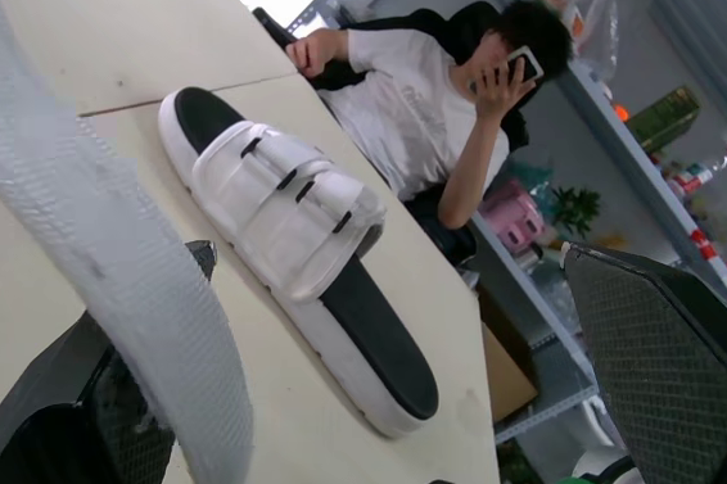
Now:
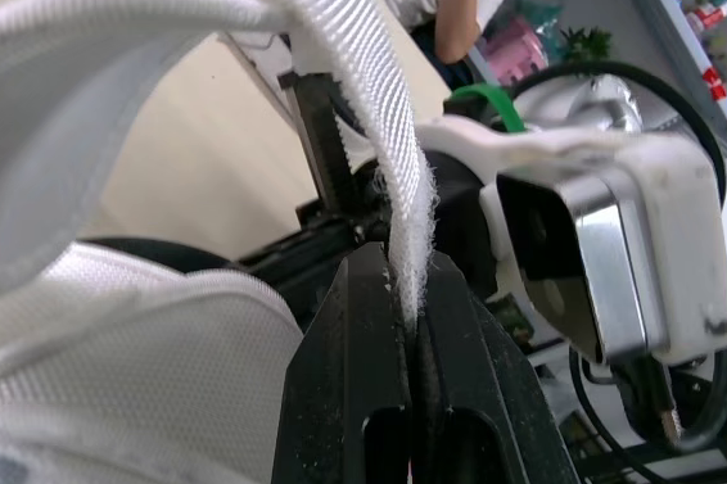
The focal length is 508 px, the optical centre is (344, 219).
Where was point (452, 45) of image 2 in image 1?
[458, 214]
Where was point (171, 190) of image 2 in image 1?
out of view
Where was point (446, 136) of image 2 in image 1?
out of view
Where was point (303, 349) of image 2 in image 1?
on the gripper
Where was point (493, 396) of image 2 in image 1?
on the gripper
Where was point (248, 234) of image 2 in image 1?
out of view
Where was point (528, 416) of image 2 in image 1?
on the gripper
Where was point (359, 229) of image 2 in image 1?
out of view
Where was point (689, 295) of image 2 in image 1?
out of view
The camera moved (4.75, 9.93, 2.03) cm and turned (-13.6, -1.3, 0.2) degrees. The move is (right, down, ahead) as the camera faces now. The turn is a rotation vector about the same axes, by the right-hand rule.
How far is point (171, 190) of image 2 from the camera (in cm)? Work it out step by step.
In image 1: out of view, so can't triangulate
Depth ≈ 20.6 cm
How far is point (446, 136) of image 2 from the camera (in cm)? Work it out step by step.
In image 1: out of view, so can't triangulate
Depth ≈ 15.2 cm
